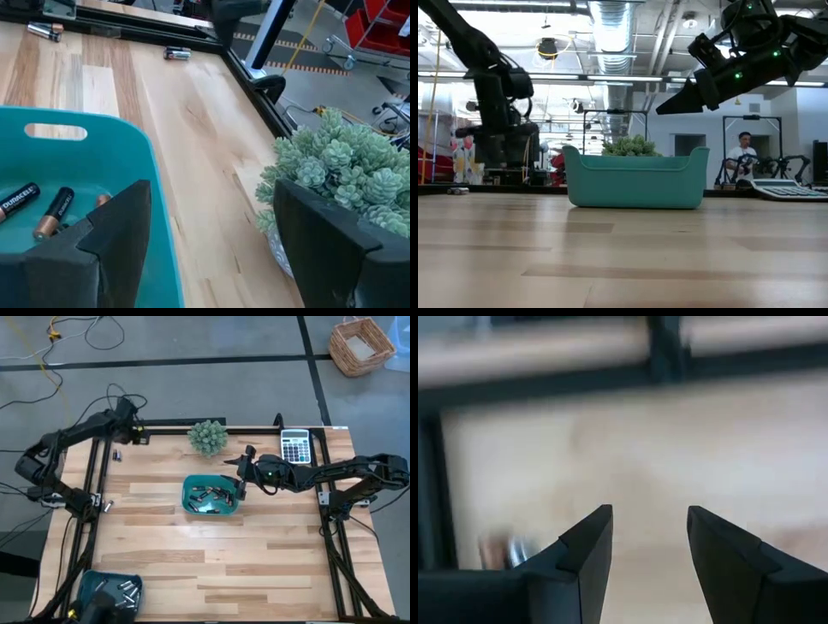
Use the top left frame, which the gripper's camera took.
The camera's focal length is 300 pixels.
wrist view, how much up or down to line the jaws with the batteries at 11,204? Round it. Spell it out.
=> seven centimetres down
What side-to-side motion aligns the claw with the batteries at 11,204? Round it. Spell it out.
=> fifteen centimetres left
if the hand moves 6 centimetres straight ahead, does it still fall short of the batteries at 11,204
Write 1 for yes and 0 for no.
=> 1
